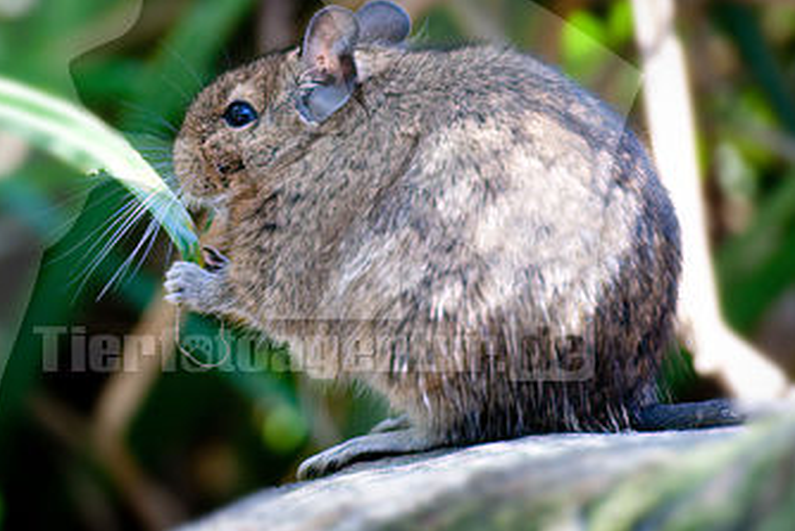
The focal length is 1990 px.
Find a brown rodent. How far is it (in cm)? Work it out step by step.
Pixel: (434, 234)
Edge pixels: (191, 105), (729, 415)
Size in pixels = √((729 − 191)² + (415 − 105)²) = 621 px
True size ≈ 12.4 cm
Distance from the camera = focal length × true size ÷ size in pixels = 1990 × 12.4 ÷ 621 = 39.7 cm
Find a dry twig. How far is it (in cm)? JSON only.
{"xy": [679, 146], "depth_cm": 46.2}
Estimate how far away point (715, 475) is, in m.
0.322
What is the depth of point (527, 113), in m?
0.391
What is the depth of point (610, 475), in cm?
33.7
